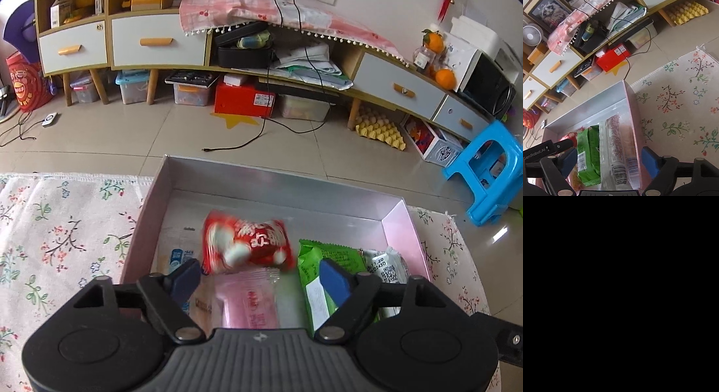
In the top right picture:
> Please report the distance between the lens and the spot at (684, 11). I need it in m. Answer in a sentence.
The spot at (684, 11) sits 0.885 m from the camera.
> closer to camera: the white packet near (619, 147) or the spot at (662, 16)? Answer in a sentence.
The nearer to the camera, of the white packet near (619, 147) and the spot at (662, 16), is the white packet near (619, 147).
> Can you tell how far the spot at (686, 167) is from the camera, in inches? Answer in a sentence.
The distance between the lens and the spot at (686, 167) is 3.0 in.
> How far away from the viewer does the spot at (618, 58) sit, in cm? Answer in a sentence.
The spot at (618, 58) sits 100.9 cm from the camera.
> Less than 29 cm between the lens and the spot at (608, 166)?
Yes
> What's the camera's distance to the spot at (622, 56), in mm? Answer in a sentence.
In this image, the depth of the spot at (622, 56) is roughly 1000 mm.
